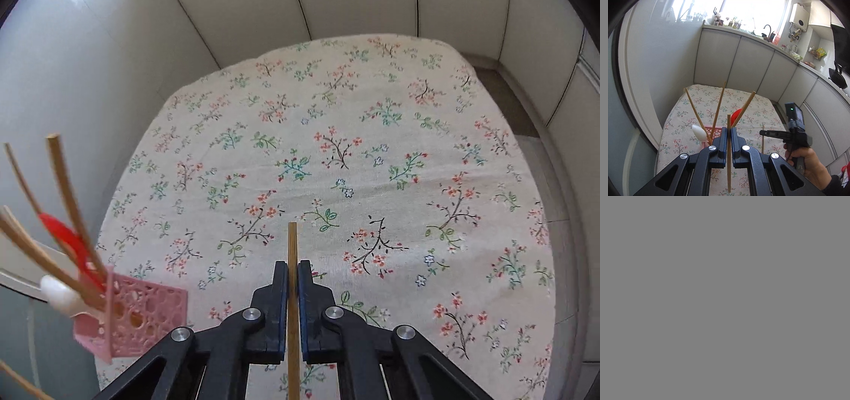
**Question:** For this photo, is the white spoon at column 699, row 132 or the pink perforated basket at column 715, row 132 closer to the camera?
**Answer:** It looks like the white spoon is nearer.

**Question:** Which is nearest the camera out of the red spoon at column 736, row 116 and the point at column 687, row 156?
**Answer:** That would be the point at column 687, row 156.

**Question:** Distance of the point at column 774, row 73 from the lens in meters?
**Answer:** 1.004 metres or so.

**Question:** Find the depth of the point at column 726, row 141. [meters]
**Answer:** It's roughly 0.095 metres from the lens.

**Question:** I want the one farther from the camera, the point at column 747, row 76 or the point at column 758, row 57.
**Answer:** the point at column 747, row 76

**Question:** Need to know if the point at column 653, row 125 is further from the camera than the point at column 768, row 78.
**Answer:** No

**Question:** Calculate the distance from the pink perforated basket at column 715, row 132 to the point at column 726, row 141. [meters]
**Answer:** Best guess: 0.186 metres.

